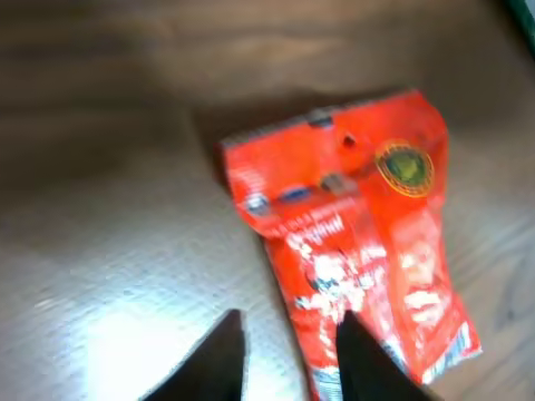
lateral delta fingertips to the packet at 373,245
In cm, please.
3.6 centimeters right.
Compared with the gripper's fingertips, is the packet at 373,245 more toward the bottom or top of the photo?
Top.
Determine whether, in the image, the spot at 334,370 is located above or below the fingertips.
Below.
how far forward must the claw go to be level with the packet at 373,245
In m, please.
About 0.055 meters.
